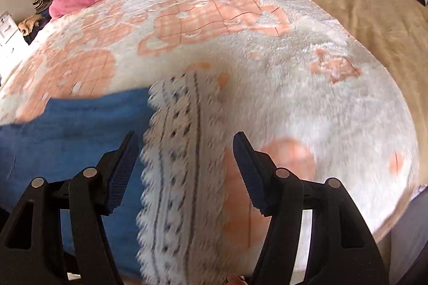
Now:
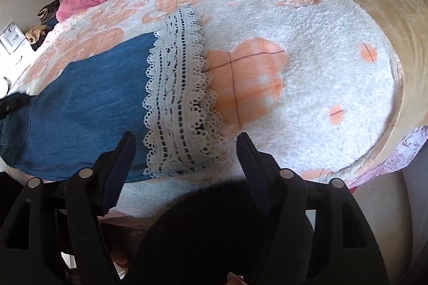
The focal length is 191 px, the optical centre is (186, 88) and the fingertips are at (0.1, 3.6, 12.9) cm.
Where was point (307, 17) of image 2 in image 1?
[347, 103]
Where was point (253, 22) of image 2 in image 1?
[284, 105]
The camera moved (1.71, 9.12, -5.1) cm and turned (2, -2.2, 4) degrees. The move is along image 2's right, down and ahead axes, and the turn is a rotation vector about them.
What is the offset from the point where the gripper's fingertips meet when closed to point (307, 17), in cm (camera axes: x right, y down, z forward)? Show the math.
In image 1: (347, 103)
Lens distortion: too large to triangulate
Depth by eye ≈ 17.7 cm
Right of the camera ≈ 14.2 cm
Down from the camera ≈ -8.3 cm
From the fingertips = (right, down, depth) - fingertips = (14.2, -8.3, 17.7) - (0.1, 3.6, 12.9) = (14.1, -11.9, 4.8) cm
If I closed now, would that point be between the fingertips? no
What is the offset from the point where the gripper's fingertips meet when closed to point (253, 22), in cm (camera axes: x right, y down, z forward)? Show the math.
In image 1: (284, 105)
Lens distortion: too large to triangulate
Depth by eye ≈ 20.6 cm
Right of the camera ≈ 8.0 cm
Down from the camera ≈ -7.8 cm
From the fingertips = (right, down, depth) - fingertips = (8.0, -7.8, 20.6) - (0.1, 3.6, 12.9) = (7.9, -11.4, 7.7) cm
If I closed now, would that point be between the fingertips? no
